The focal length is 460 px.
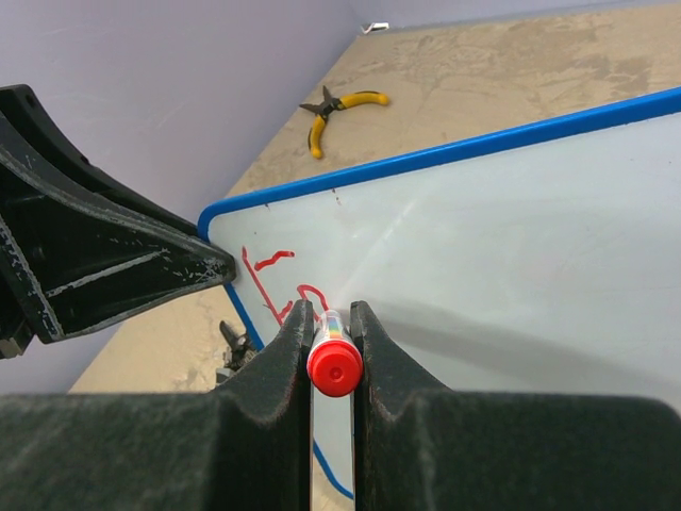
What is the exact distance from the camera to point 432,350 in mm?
198

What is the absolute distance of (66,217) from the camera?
188 mm

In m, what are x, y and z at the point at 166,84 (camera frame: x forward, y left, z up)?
(0.573, 0.216, 0.212)

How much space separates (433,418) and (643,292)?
0.15 m

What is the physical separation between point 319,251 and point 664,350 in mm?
131

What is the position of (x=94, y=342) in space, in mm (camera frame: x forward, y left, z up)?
(587, 317, -111)

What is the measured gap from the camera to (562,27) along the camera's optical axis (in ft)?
1.59

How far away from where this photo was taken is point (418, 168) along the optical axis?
0.523 ft

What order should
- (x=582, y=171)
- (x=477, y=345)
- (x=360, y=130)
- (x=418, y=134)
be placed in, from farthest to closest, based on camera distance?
(x=360, y=130), (x=418, y=134), (x=477, y=345), (x=582, y=171)

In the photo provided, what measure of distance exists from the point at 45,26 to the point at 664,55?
598 millimetres

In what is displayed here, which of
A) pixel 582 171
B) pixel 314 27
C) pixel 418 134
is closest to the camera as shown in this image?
pixel 582 171

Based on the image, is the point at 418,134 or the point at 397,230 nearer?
the point at 397,230

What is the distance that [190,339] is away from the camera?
1.655 ft

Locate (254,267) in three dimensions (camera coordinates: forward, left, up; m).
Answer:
(0.221, 0.041, -0.006)

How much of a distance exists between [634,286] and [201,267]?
0.575ft

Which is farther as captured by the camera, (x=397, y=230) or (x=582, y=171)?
(x=397, y=230)

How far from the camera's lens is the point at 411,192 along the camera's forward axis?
165 millimetres

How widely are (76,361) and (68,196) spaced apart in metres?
0.49

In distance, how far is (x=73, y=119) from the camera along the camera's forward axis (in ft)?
1.69

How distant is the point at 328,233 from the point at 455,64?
43.7cm

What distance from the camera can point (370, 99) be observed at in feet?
1.89

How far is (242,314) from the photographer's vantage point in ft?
0.80
